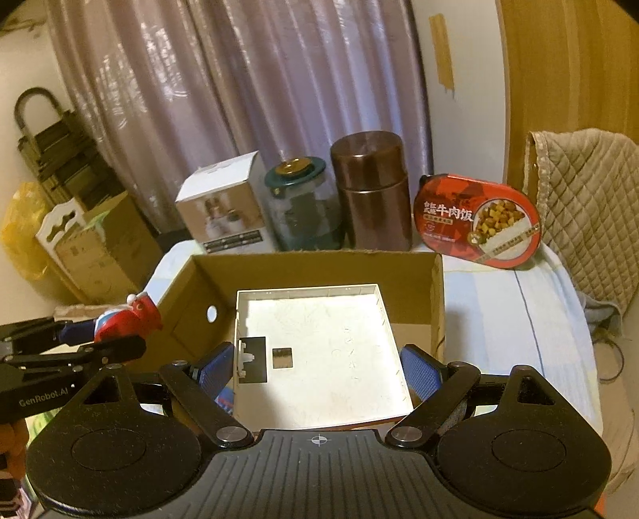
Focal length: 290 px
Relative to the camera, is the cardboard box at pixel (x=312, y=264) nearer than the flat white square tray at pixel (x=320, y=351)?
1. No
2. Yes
1.
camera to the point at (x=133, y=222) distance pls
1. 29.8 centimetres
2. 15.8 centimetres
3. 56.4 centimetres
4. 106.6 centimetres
4.
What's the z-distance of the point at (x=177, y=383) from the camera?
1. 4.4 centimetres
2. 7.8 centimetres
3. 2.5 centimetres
2.
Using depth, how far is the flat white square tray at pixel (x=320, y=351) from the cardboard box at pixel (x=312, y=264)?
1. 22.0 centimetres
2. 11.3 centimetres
1.
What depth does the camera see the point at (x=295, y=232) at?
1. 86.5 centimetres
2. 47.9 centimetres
2.
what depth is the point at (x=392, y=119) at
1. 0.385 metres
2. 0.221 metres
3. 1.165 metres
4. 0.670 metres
3.
